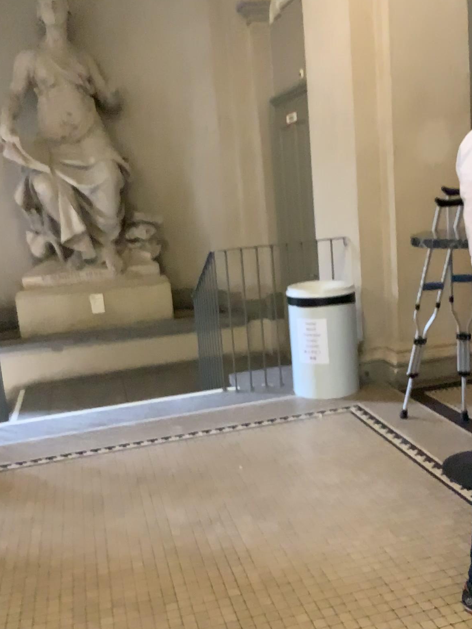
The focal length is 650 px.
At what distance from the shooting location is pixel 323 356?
414cm

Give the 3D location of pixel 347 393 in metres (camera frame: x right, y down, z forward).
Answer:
(0.73, 0.51, 4.21)

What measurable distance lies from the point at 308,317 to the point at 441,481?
1.53 meters

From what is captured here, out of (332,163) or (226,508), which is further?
(332,163)

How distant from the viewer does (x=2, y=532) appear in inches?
110

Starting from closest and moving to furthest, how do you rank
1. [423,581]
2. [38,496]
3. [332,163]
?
[423,581] < [38,496] < [332,163]

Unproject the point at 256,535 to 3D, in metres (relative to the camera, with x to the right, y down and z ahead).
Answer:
(0.08, 0.89, 2.61)

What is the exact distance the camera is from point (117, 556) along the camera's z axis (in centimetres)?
255

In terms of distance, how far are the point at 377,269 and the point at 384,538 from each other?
7.16 feet

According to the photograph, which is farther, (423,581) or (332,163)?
(332,163)

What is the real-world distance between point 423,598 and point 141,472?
162cm

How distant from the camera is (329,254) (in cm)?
445

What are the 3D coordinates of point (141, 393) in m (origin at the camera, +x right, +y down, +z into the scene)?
(-0.71, 0.59, 4.87)

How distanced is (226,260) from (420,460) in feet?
6.37

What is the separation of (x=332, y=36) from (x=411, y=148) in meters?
0.91

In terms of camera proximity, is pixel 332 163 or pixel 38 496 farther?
pixel 332 163

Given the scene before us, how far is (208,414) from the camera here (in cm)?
404

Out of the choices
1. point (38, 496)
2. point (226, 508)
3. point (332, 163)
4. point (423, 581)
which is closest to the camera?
point (423, 581)

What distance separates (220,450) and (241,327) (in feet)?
4.01

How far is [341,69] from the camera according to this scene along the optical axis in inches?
165

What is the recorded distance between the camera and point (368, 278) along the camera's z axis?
435 cm

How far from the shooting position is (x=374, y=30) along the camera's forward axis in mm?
4086

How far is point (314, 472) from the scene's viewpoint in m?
3.15
